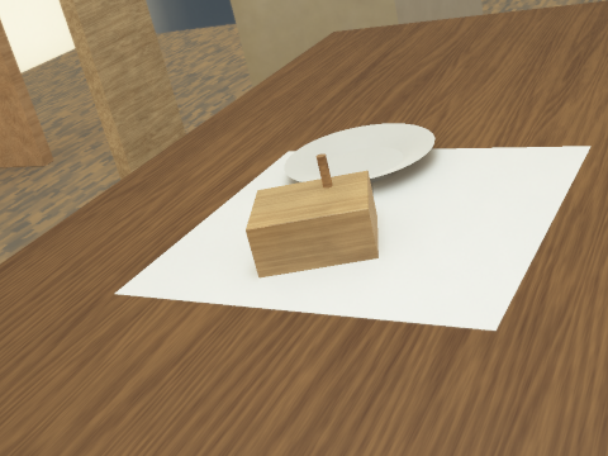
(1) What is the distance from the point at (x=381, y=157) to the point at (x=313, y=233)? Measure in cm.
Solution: 20.4
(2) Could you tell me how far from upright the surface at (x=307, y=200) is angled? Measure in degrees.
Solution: 90
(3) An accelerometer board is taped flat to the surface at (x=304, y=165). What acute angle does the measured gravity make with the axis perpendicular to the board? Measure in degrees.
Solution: 20
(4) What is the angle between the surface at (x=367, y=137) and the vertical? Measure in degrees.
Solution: 67
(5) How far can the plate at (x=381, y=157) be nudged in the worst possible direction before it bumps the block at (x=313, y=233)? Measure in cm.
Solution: 4.3
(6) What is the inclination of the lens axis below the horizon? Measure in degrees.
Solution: 25
